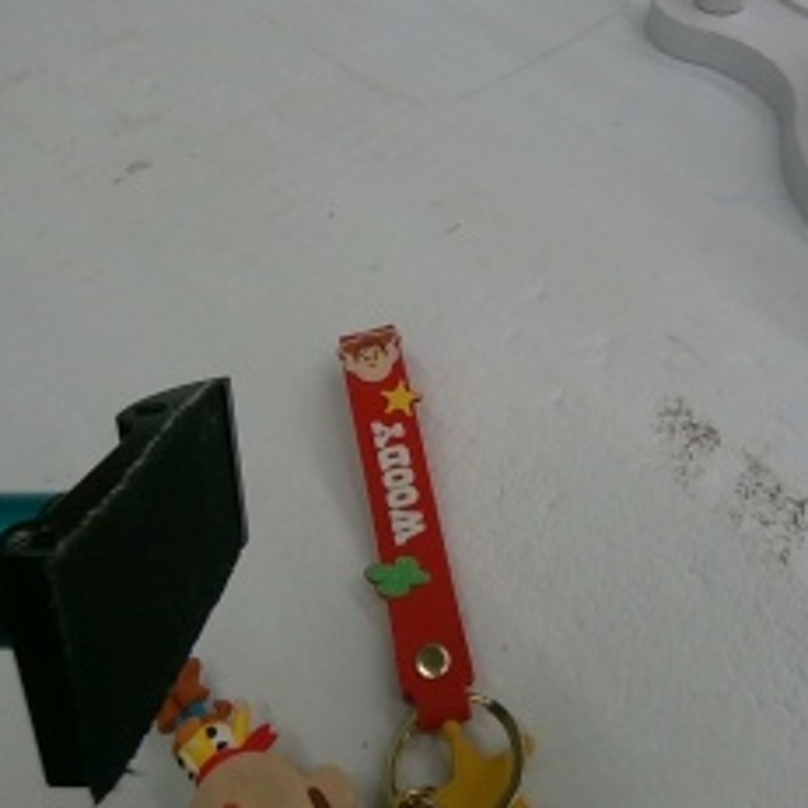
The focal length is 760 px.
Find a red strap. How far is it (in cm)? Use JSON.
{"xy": [410, 578], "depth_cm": 17.8}
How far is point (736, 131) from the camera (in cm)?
29.5
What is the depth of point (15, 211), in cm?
27.3
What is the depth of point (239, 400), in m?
0.22
